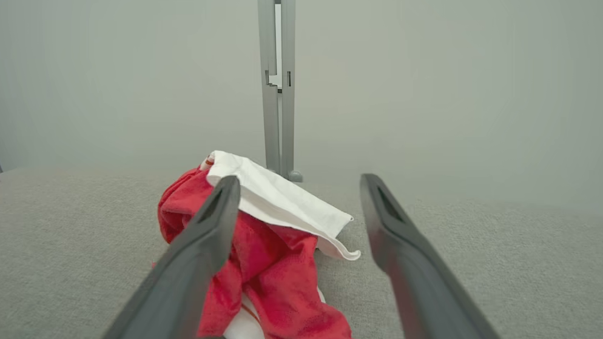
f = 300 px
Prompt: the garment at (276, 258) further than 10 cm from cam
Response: Yes.

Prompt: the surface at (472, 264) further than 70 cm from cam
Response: No.

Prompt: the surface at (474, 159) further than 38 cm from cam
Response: Yes.

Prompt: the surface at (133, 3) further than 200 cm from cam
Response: No.

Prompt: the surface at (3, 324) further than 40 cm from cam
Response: No.

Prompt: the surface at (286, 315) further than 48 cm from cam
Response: No.

